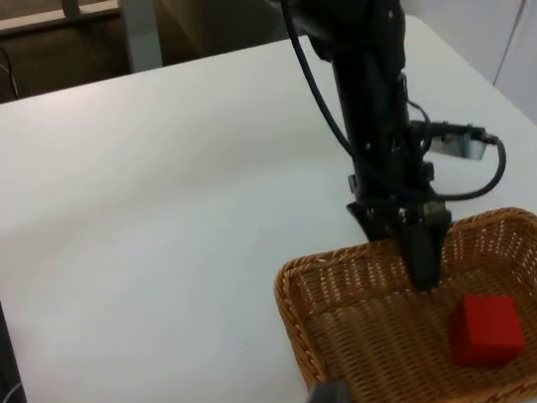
<question>The cube: how wide in cm? Number only.</question>
<answer>6.9</answer>
<question>How far away from the viewer does the cube sit in cm? Number only.</question>
<answer>54.0</answer>
